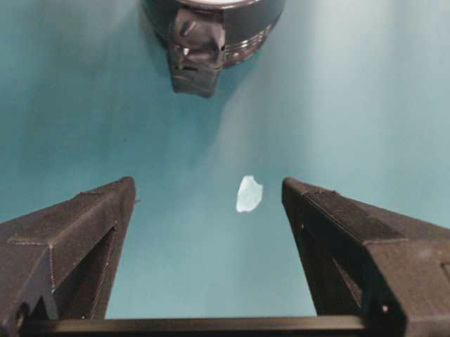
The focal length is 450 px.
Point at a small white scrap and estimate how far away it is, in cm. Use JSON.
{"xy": [250, 189], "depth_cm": 22.7}
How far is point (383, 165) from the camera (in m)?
0.232
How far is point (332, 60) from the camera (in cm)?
24.1
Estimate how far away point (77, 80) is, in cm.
23.4
